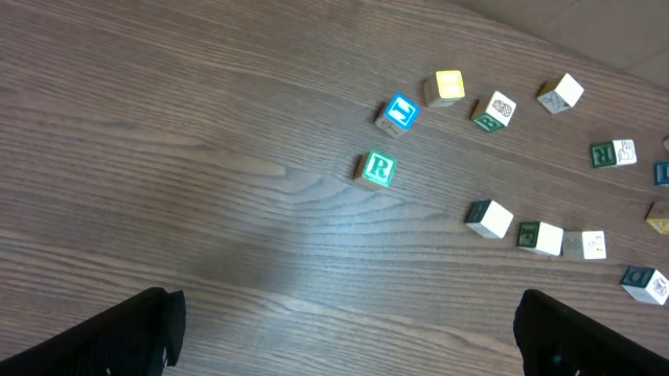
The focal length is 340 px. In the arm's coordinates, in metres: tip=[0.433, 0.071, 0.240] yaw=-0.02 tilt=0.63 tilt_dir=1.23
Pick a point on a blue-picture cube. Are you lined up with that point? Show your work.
Blue-picture cube: pixel (398, 113)
Where the gripper would land, going straight down: (277, 257)
Error right in the picture: about 0.115 m
Error up in the picture: about 0.145 m
Picture right, in the arm's axes = (cos(yaw), sin(yaw)) = (cos(-0.02), sin(-0.02)) = (1.000, -0.020)
Picture up, in the arm's axes = (-sin(yaw), cos(yaw)) = (0.020, 1.000)
Move = error right * picture right + error up * picture up = 0.115 * (1.000, -0.020) + 0.145 * (0.020, 1.000) = (0.118, 0.143) m
New position = tip + move = (0.433, 0.071) + (0.118, 0.143) = (0.551, 0.214) m
Length of the move = sqrt(0.118^2 + 0.143^2) = 0.185 m
Lined up (within 0.02 m)? 0.185 >= 0.02, so no
